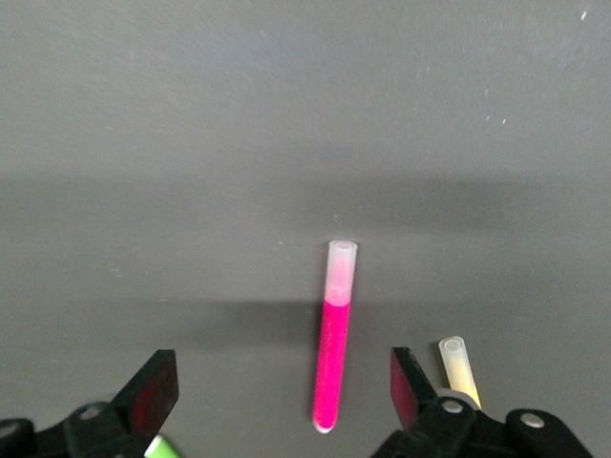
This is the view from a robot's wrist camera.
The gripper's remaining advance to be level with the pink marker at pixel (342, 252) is 5 centimeters.
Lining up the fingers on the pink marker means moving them 3 centimeters right and 5 centimeters up.
